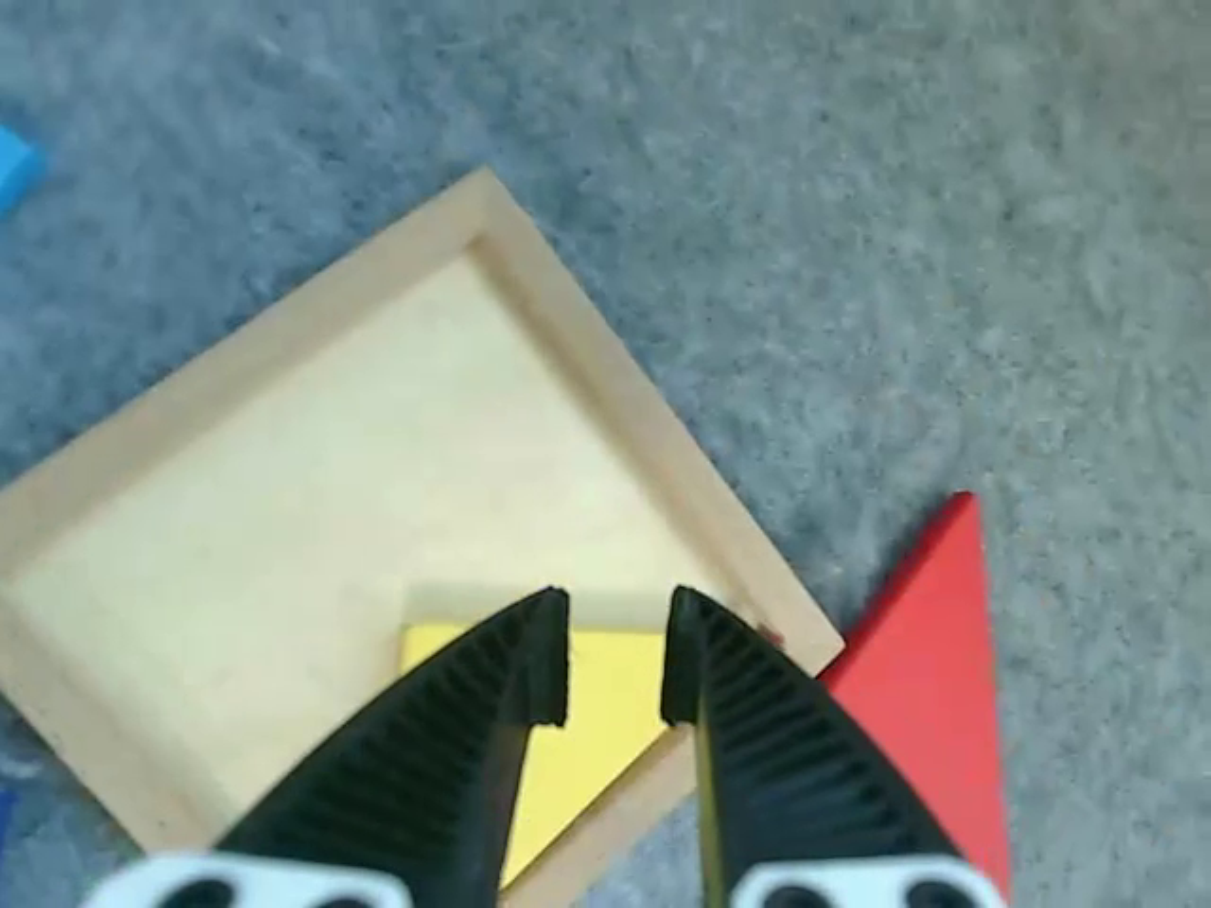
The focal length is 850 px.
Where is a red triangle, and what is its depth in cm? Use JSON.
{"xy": [914, 676], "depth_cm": 18.5}
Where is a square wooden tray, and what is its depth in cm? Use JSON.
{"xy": [430, 439], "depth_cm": 16.6}
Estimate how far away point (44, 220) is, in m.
0.153
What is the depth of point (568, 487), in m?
0.172
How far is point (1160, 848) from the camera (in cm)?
20.6
